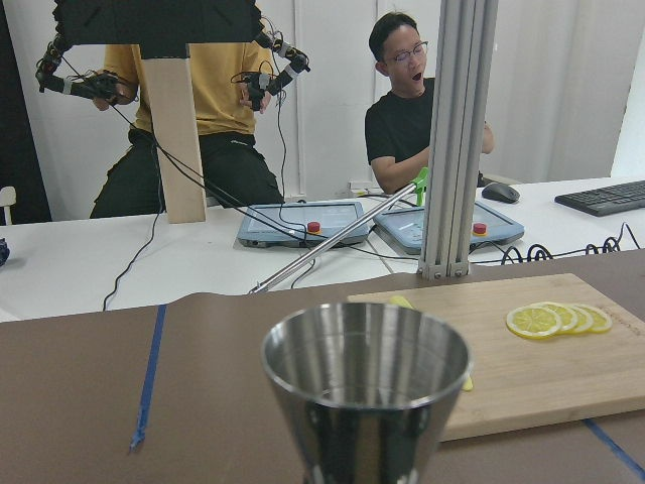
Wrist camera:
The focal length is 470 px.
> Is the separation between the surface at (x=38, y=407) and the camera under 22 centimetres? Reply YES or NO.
NO
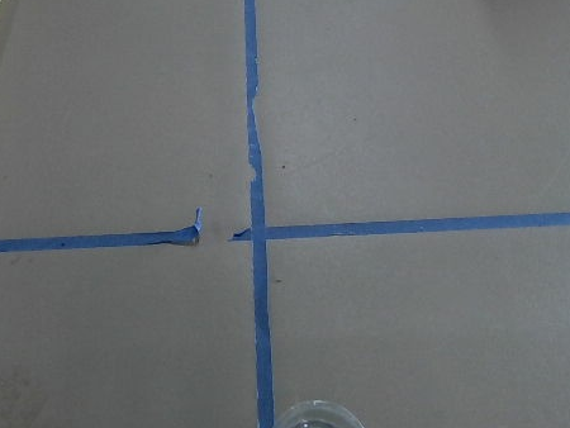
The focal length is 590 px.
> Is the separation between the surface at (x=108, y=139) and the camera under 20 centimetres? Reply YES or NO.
NO
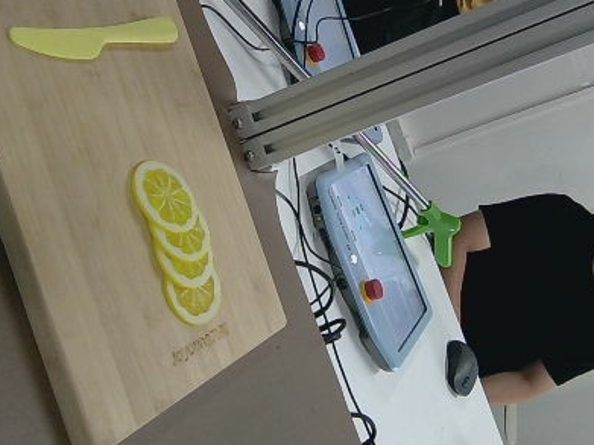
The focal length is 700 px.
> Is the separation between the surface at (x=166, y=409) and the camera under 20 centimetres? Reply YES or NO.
NO
